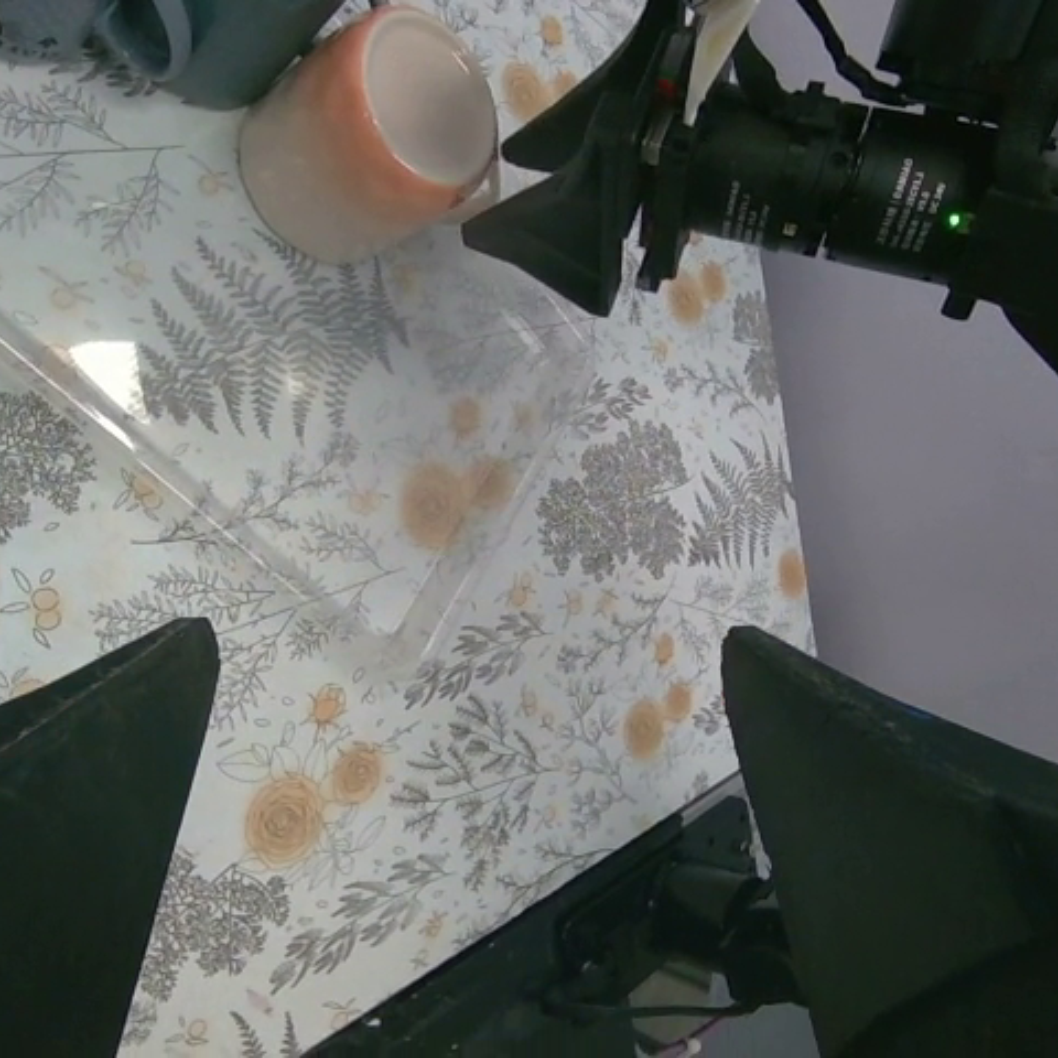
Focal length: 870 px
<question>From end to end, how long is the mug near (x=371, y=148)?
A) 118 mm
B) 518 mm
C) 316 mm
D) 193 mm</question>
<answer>A</answer>
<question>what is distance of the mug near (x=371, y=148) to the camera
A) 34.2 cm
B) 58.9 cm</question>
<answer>A</answer>
